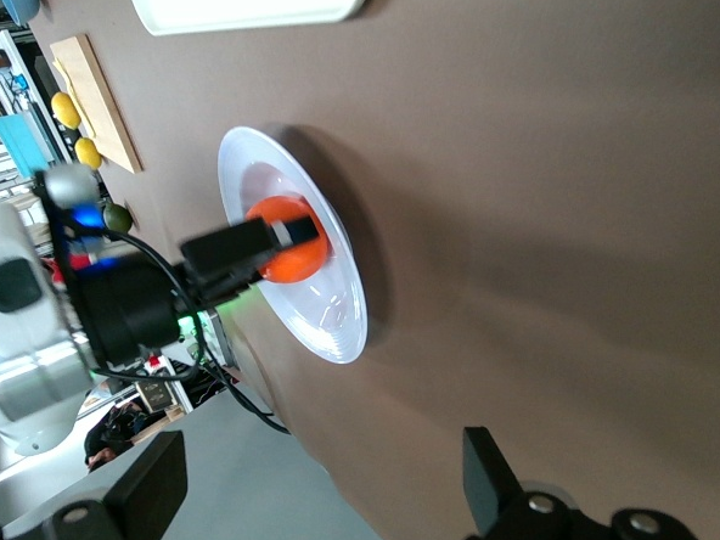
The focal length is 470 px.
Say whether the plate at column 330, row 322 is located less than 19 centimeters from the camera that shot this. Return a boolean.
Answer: false
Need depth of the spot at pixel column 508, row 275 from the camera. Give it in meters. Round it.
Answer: About 0.25 meters from the camera.
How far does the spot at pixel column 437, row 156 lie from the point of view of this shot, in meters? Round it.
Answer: Roughly 0.26 meters.
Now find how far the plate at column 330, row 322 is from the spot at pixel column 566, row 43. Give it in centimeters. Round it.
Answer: Approximately 30 centimeters.
